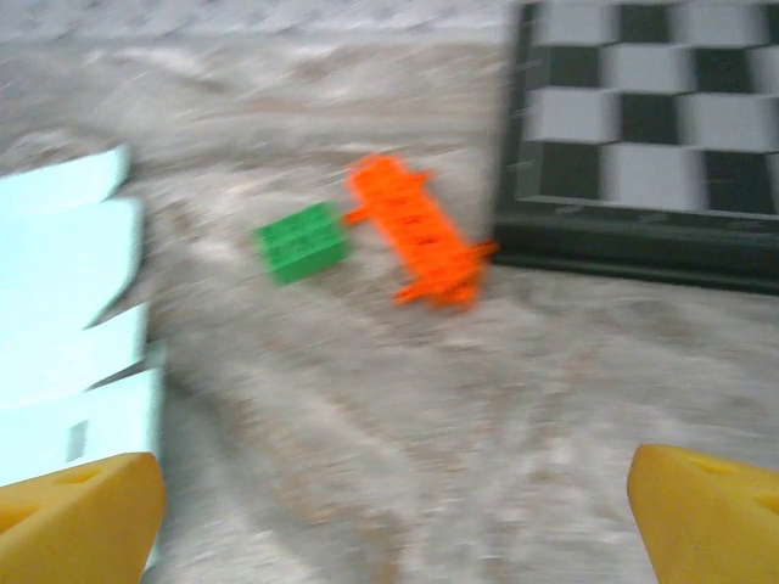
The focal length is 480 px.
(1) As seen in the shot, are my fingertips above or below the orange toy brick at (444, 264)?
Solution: In the shot, the fingertips are below the orange toy brick at (444, 264).
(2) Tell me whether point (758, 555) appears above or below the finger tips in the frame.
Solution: Point (758, 555) appears below the finger tips in the frame.
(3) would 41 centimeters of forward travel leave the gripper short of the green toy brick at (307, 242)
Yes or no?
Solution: No.
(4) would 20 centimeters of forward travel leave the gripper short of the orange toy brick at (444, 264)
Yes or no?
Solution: No.
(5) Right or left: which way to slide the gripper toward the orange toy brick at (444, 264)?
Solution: Right, as far as I can tell.
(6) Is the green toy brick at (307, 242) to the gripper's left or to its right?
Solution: Looks like left.
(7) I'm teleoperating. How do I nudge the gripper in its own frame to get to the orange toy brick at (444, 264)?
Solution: It's 2.8 centimeters right, 2.2 centimeters down and 16.5 centimeters forward in the gripper's frame.
